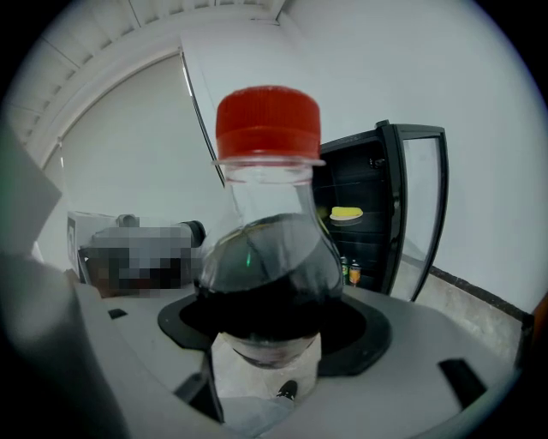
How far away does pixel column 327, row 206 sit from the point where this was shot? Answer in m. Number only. 0.702
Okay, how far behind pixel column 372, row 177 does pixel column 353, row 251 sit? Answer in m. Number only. 0.246
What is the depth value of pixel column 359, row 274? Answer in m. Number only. 0.672
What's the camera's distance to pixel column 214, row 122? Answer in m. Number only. 0.703
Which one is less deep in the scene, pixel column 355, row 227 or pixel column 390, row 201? pixel column 390, row 201
